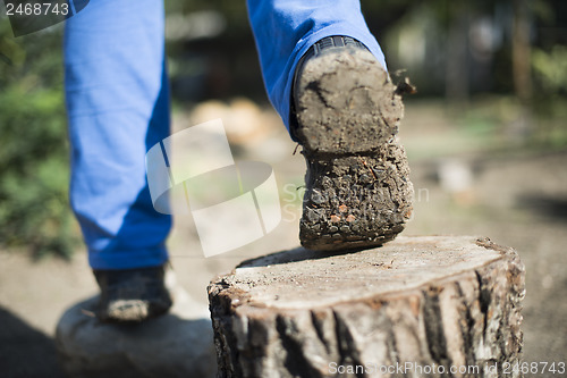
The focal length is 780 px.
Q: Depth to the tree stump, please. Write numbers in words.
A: Sixty-nine centimetres.
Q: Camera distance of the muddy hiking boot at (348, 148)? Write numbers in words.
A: Seventy-four centimetres.
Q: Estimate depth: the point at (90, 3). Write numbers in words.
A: Ninety-two centimetres.
